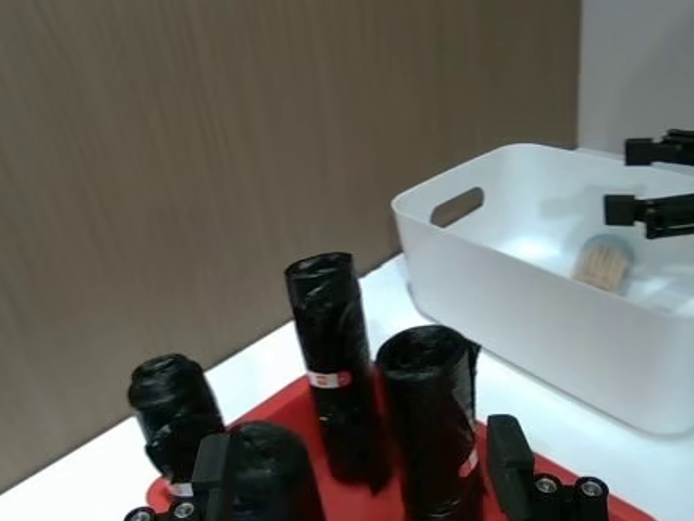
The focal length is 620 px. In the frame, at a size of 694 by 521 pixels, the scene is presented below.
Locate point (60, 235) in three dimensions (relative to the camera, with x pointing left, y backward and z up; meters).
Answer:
(0.216, -0.462, 0.019)

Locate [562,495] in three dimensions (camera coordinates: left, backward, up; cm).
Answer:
(-5.4, -15.8, -5.9)

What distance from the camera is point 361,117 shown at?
24.69 inches

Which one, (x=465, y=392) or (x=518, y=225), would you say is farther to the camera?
(x=518, y=225)

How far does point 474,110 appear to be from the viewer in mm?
742

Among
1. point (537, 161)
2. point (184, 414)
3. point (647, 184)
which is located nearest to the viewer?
point (184, 414)

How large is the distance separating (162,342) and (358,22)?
1.148ft

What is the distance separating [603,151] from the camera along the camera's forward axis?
89.2 centimetres

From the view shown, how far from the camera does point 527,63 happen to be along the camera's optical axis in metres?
0.785

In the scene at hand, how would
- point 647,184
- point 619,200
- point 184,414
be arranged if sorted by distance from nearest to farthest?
point 184,414 → point 619,200 → point 647,184

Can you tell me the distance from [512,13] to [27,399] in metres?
0.655

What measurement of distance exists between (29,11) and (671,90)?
73.5 cm

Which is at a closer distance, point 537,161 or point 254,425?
point 254,425

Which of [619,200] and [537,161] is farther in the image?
[537,161]

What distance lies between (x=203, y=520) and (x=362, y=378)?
0.262m

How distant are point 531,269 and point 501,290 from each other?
0.044 metres

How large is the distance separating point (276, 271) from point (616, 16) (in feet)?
1.846

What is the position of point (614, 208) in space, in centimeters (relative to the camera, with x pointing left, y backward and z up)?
(-16.3, -38.0, 3.2)

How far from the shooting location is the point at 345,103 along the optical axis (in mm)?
607

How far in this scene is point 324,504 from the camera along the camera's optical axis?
431 mm

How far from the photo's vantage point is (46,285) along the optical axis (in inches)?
18.34

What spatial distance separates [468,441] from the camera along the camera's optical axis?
12.71 inches

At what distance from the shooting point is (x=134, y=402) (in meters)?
0.321
